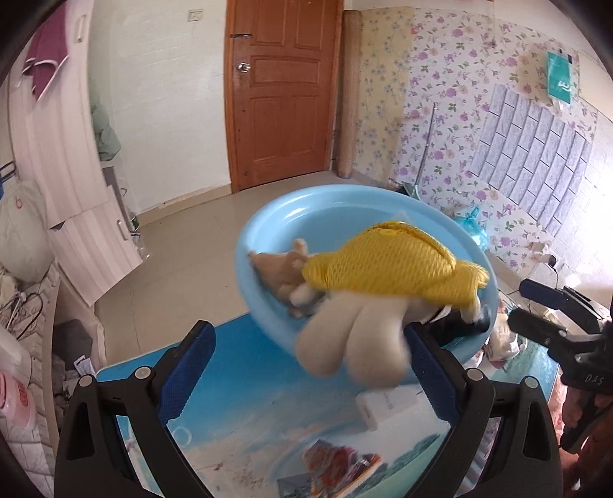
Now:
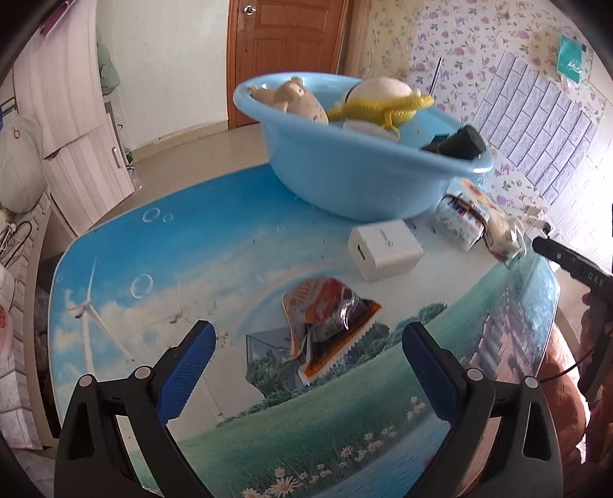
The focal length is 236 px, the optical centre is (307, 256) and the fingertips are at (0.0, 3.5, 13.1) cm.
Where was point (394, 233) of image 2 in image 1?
[395, 394]
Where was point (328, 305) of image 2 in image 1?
[339, 470]
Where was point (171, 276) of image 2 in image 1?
[206, 431]
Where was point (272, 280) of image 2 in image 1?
[293, 437]
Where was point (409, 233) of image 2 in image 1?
[409, 390]
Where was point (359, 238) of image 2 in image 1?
[365, 404]
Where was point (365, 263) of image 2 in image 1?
[370, 420]
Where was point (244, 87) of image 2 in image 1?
[244, 250]
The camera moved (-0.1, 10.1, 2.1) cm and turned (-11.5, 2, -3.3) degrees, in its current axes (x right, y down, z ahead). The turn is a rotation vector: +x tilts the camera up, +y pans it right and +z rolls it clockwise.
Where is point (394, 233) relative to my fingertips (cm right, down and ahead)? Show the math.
Match in image 1: (395, 394)
Lens distortion: too large to triangulate
Depth by eye ≈ 16.7 cm
Right of the camera ≈ 6.5 cm
Down from the camera ≈ -1.7 cm
Offset = (right, down, depth) − fingertips = (6.5, -1.7, 16.7) − (0.0, 3.5, 13.1) = (6.5, -5.2, 3.6) cm
Between the fingers? no
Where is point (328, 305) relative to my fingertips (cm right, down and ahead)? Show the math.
Match in image 1: (339, 470)
Lens distortion: too large to triangulate
Depth by eye ≈ 12.1 cm
Right of the camera = (x − centre x) × depth / focal length = (328 − 307) × 12.1 / 236 = 1.1 cm
Down from the camera = (y − centre y) × depth / focal length = (305 − 256) × 12.1 / 236 = 2.5 cm
Offset = (right, down, depth) − fingertips = (1.1, 2.5, 12.1) − (0.0, 3.5, 13.1) = (1.1, -1.0, -1.0) cm
Between the fingers? maybe
